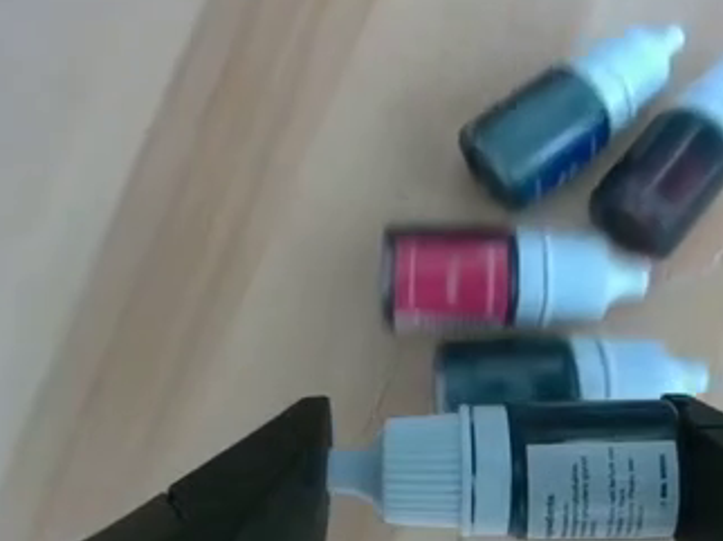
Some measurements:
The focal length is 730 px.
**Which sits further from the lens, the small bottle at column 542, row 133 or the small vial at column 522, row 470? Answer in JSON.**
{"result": "small bottle"}

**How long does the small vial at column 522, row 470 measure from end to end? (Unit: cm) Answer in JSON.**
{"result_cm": 4.5}

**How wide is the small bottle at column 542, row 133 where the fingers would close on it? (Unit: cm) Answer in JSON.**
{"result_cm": 1.7}

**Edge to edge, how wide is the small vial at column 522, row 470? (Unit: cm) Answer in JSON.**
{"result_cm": 1.6}

